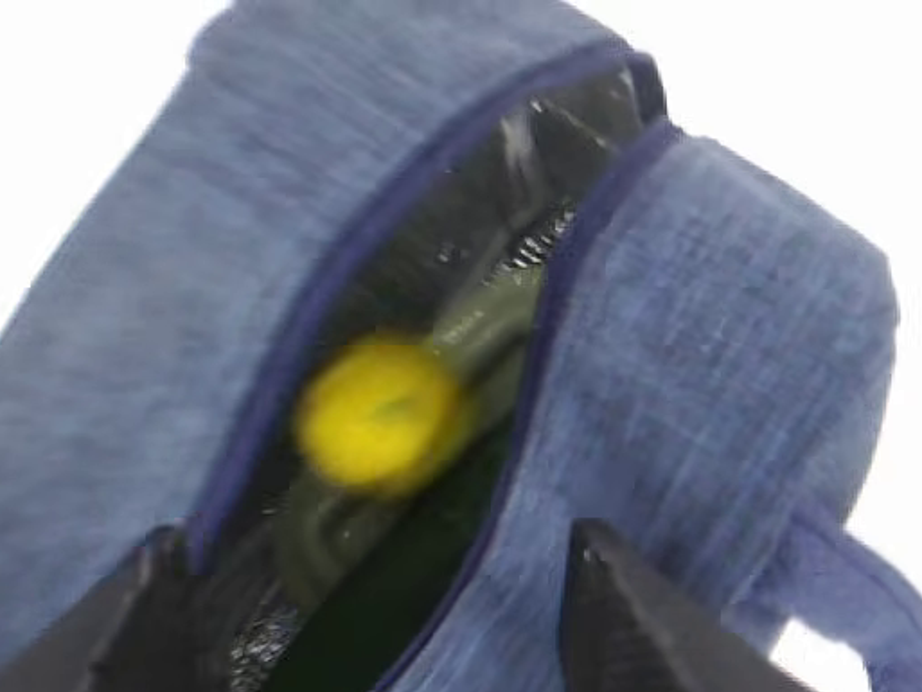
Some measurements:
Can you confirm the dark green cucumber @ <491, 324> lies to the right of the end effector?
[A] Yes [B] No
[A]
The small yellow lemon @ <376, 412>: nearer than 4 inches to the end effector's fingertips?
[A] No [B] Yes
[B]
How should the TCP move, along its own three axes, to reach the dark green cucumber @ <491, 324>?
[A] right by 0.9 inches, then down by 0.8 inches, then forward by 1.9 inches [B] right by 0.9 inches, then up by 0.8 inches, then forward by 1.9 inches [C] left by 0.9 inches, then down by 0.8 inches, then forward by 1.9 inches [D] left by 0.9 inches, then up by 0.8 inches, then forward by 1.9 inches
[B]
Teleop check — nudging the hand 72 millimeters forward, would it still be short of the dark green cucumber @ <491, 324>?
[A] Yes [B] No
[B]
